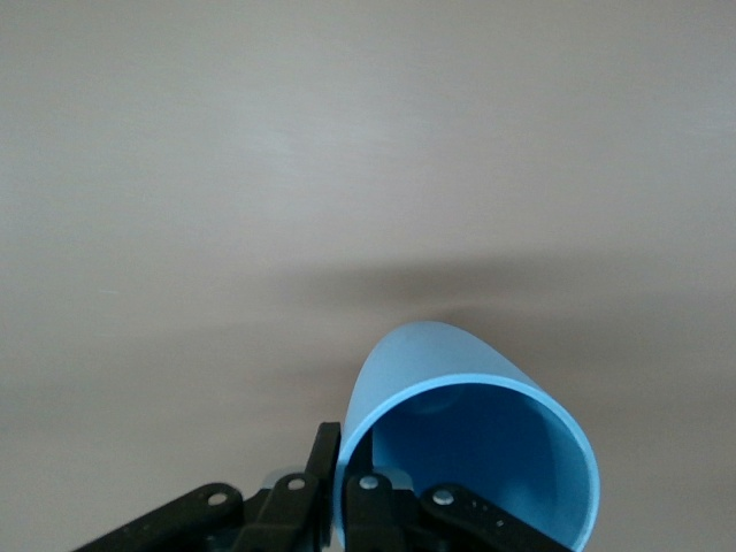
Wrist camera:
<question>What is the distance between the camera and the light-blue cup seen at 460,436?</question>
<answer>23 centimeters</answer>
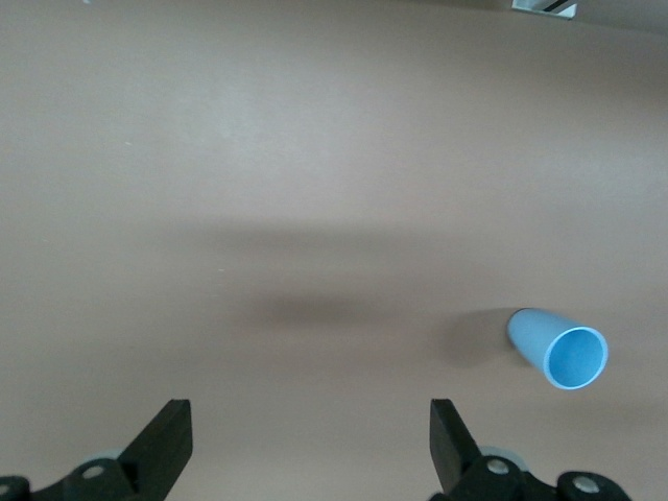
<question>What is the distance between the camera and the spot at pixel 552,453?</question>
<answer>59 centimeters</answer>
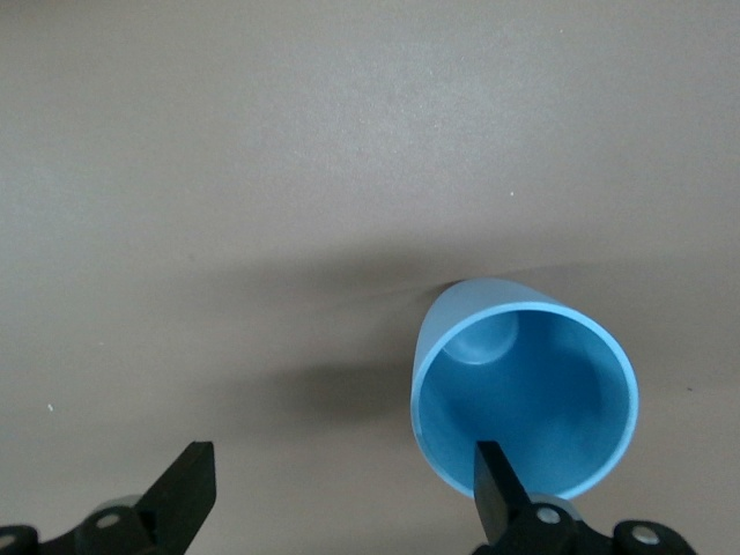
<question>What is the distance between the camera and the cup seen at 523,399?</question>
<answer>23 centimeters</answer>
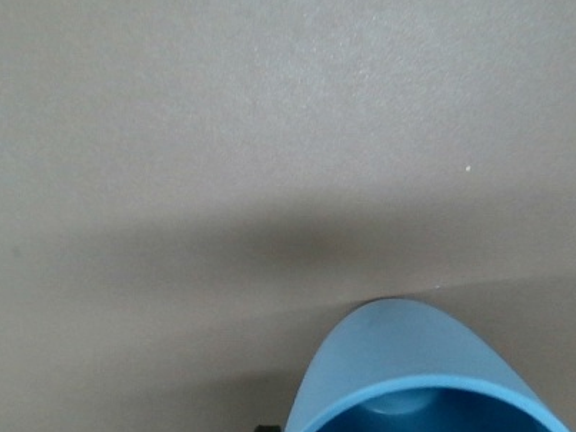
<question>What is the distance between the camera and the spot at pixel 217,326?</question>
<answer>22 centimeters</answer>
